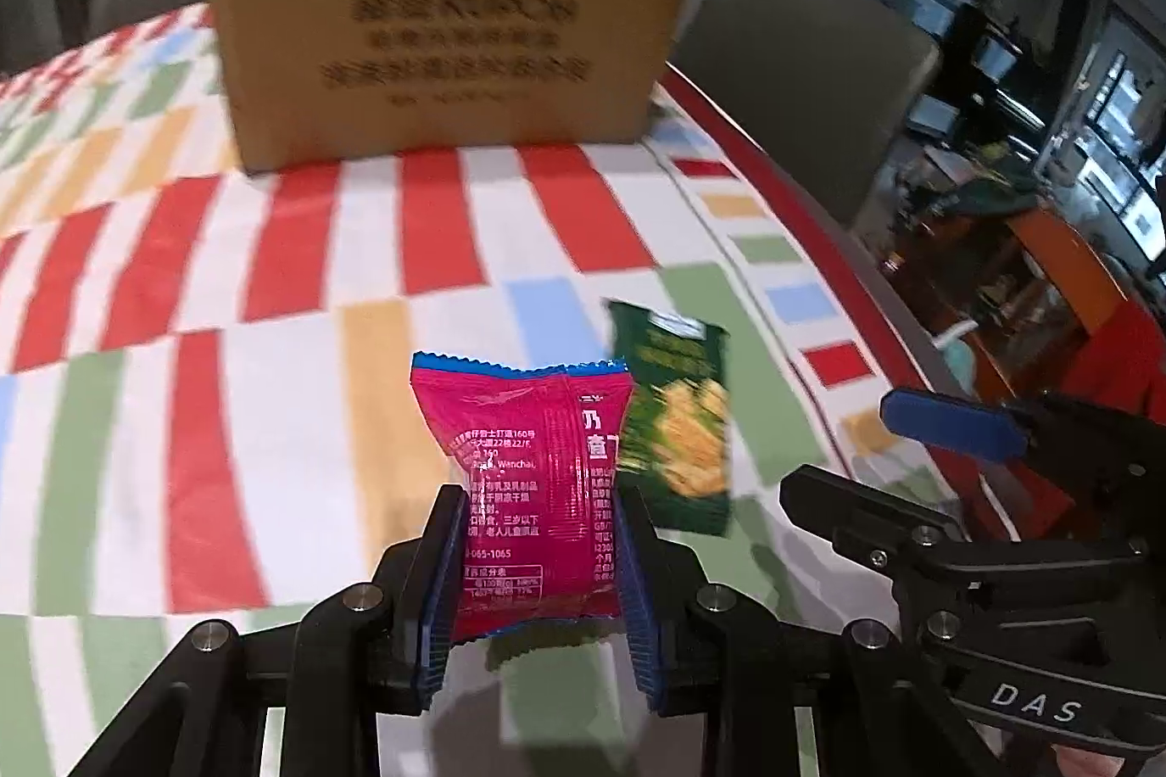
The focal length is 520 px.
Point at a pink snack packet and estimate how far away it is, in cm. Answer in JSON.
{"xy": [532, 437], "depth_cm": 11.6}
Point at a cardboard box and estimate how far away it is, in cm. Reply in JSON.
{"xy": [396, 12], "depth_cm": 18.4}
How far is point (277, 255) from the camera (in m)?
0.205
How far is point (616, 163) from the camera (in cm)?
27.8
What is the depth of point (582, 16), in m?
0.208
